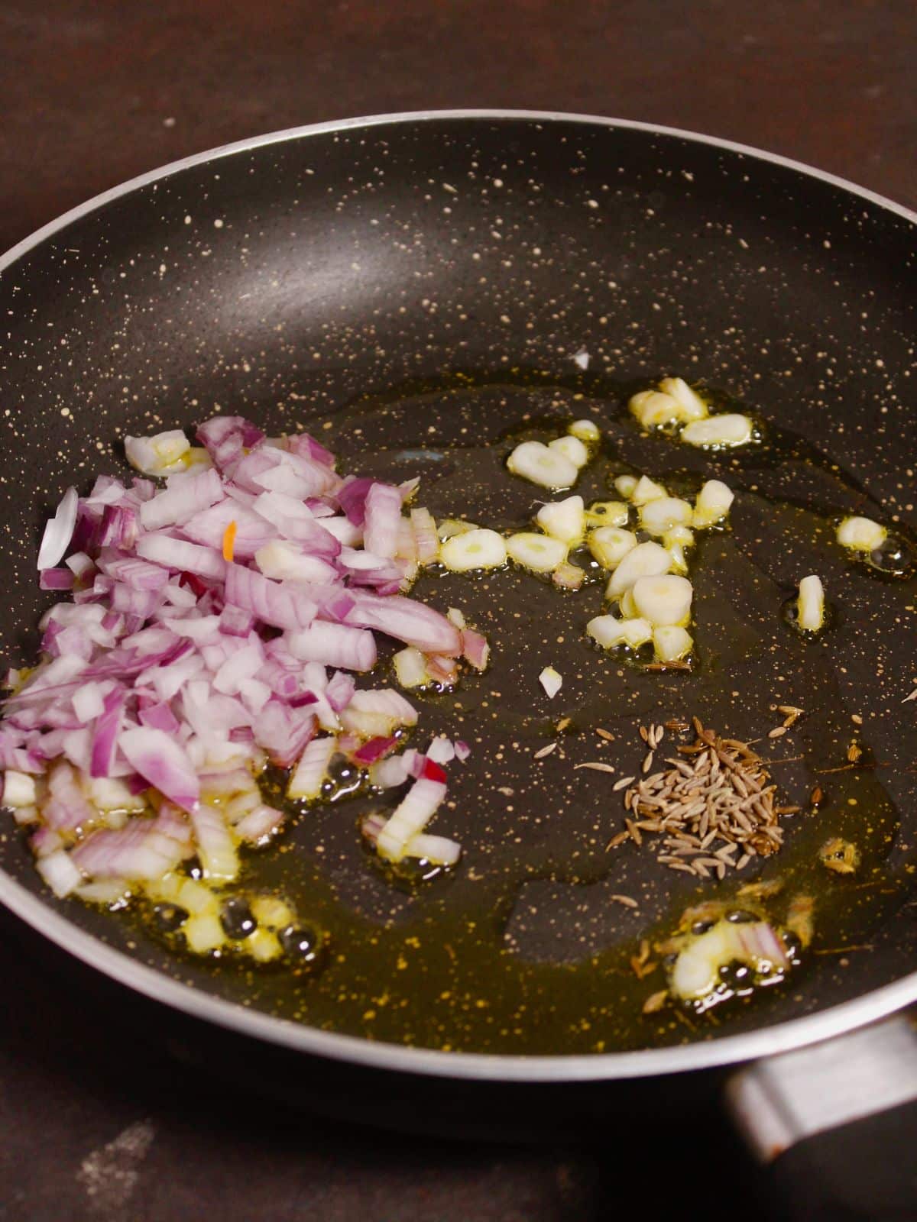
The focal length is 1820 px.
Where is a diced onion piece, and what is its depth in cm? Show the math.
Location: (724, 953)
Edges: (670, 979), (779, 935)
Size in the image = √((779 - 670)² + (979 - 935)²) = 118 px
Real size ≈ 2.2 cm
Distance from the camera = focal length × real size / size in the image = 1820 × 2.2 / 118 = 33.9 cm
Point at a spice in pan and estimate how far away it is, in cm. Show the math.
Location: (708, 804)
Edges: (617, 782), (782, 829)
Size in the image = √((782 - 617)² + (829 - 782)²) = 172 px
Real size ≈ 3.3 cm
Distance from the camera = focal length × real size / size in the image = 1820 × 3.3 / 172 = 34.9 cm
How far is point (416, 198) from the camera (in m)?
0.451
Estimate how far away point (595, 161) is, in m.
0.447
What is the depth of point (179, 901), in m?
0.339
